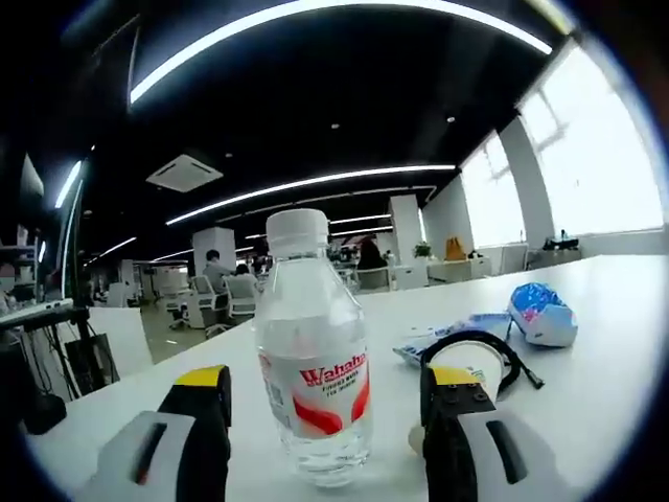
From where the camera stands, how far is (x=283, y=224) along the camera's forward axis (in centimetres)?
11.1

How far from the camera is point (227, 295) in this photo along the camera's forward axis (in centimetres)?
340.3

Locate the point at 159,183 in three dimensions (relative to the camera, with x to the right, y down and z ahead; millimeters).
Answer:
(-3320, -1605, 3116)

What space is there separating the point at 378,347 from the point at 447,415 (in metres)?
0.314

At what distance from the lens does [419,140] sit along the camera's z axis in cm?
335.9

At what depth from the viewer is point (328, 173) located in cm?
439.9

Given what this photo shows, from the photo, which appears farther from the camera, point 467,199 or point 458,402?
point 467,199

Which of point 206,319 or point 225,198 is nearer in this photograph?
point 206,319

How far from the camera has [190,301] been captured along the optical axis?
11.300 ft

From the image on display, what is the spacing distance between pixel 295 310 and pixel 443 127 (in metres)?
4.142

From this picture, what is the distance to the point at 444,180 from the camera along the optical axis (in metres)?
4.856

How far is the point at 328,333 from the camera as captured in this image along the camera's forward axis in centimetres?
9.9

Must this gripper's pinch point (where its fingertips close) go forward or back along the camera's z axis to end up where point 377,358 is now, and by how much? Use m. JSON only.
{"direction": "forward", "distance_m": 0.190}

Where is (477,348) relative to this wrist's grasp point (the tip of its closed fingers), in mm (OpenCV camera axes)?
(122, 16, 21)

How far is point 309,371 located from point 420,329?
0.371 metres

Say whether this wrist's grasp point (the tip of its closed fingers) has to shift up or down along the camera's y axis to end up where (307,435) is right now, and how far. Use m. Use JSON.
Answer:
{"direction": "down", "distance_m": 0.041}

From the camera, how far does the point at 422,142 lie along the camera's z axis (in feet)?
11.243

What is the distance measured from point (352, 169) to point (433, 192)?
2600mm

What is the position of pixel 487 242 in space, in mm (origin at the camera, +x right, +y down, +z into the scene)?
(3010, -480, 3530)

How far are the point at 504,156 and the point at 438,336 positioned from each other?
3890 millimetres

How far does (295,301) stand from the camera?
0.335 feet

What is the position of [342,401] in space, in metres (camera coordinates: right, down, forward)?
(0.005, 0.068, 0.098)

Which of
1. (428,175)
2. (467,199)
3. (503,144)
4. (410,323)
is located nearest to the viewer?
(410,323)

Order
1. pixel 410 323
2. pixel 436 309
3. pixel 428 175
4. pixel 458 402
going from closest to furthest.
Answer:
pixel 458 402
pixel 410 323
pixel 436 309
pixel 428 175

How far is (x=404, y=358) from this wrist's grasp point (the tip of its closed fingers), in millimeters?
192

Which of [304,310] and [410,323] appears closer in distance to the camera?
[304,310]

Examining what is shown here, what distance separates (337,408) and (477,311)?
485 mm
